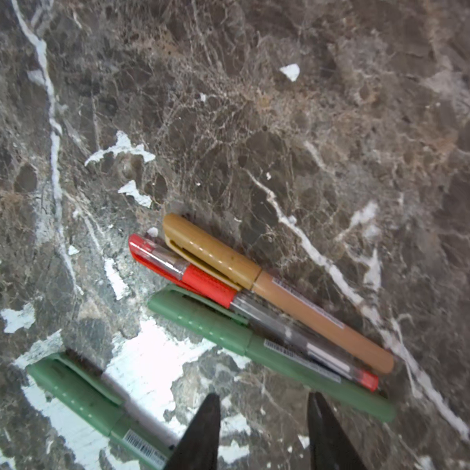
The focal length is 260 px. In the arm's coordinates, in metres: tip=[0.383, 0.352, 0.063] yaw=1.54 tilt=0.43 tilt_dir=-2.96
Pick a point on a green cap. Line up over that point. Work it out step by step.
Green cap: pixel (71, 386)
Going straight down, the gripper lands at: (268, 329)
Error right in the image ≈ -0.110 m
Error up in the image ≈ -0.030 m
Image right, in the arm's axes = (cos(yaw), sin(yaw)) = (cos(1.54), sin(1.54)) = (0.031, 1.000)
Image up, in the arm's axes = (-sin(yaw), cos(yaw)) = (-1.000, 0.031)
Move = error right × image right + error up × image up = -0.110 × (0.031, 1.000) + (-0.030) × (-1.000, 0.031) = (0.027, -0.111) m
Goal = tip + move = (0.383, 0.352) + (0.027, -0.111) = (0.410, 0.241) m
Distance to move = √(0.027² + (-0.111)²) = 0.114 m
Lined up already (within 0.02 m)? 0.114 ≥ 0.02, so no
